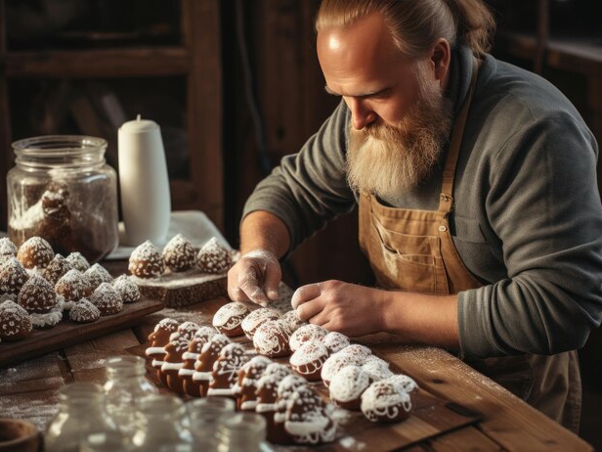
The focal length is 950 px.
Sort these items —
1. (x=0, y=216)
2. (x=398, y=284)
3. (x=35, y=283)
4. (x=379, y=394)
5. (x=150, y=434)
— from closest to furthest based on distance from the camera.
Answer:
(x=150, y=434) → (x=379, y=394) → (x=35, y=283) → (x=398, y=284) → (x=0, y=216)

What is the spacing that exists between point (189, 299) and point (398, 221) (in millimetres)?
572

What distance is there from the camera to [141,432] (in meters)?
1.40

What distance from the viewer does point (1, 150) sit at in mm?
3930

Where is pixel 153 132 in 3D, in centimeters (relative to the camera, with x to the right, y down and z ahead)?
(-44, -28, 281)

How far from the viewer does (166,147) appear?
164 inches

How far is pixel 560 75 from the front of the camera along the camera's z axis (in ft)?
13.9

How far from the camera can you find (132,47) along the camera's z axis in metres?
3.99

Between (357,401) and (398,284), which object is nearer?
(357,401)

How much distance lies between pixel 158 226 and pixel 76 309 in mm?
741

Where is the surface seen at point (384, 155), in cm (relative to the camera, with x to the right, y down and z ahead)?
(21, -18, 236)

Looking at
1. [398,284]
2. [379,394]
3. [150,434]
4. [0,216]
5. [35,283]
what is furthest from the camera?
[0,216]

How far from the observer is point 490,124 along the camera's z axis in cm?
226

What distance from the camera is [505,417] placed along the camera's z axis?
1724 mm

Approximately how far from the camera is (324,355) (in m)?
1.91

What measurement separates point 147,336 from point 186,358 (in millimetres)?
384

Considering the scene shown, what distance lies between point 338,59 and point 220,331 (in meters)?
0.68

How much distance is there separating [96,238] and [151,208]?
9.6 inches

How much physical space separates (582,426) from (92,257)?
229cm

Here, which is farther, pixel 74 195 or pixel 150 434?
pixel 74 195

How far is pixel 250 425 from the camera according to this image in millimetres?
1330

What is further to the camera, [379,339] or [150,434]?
[379,339]

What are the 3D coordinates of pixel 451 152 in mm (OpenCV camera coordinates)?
(370, -181, 2325)
